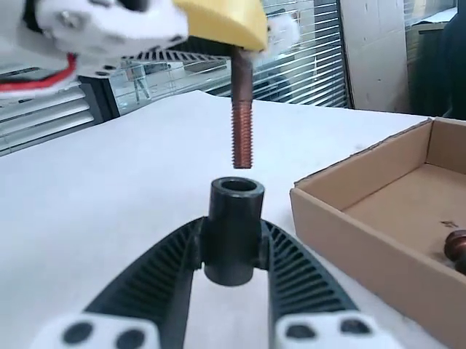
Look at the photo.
Prompt: In the real world, how long is the black sleeve? (Unit: cm) No need to be exact. Leave out the unit.
Response: 4

Prompt: the black sleeve broader than 4 centimetres
Response: no

Prompt: From the camera, how far is the black sleeve? (Unit: cm) No need to be exact. Leave out the unit.
Response: 11

